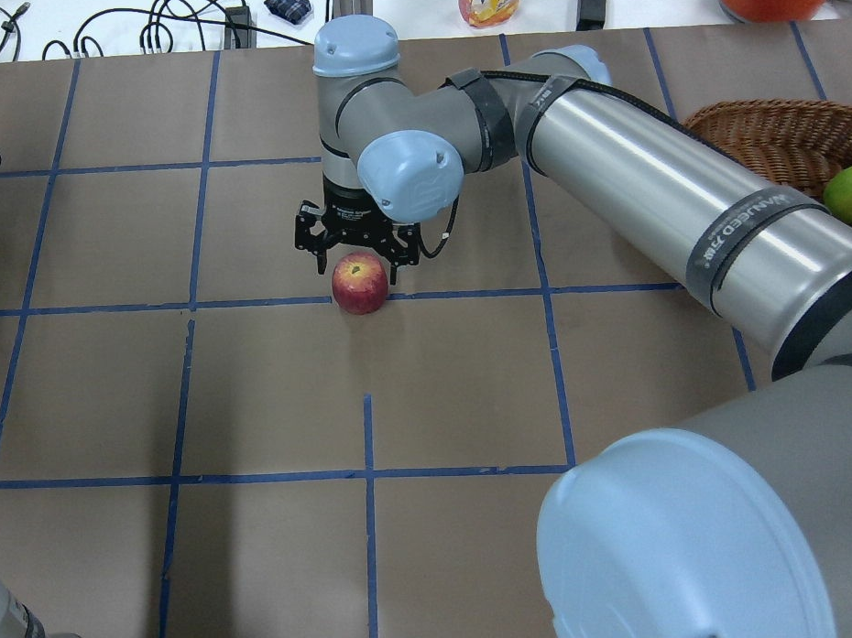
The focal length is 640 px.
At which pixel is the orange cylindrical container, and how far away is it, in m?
(760, 1), 1.100 m
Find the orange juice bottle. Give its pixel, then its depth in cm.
(482, 2), 114.8 cm
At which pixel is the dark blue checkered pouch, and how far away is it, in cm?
(290, 7), 121.1 cm
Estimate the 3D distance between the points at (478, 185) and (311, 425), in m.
0.430
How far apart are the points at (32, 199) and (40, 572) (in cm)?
54.7
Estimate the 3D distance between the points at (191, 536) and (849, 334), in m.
0.689
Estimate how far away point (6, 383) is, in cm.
86.3
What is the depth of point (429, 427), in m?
0.803
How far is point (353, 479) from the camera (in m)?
0.781
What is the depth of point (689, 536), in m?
0.205
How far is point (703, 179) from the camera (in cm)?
37.5
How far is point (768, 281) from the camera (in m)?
0.328
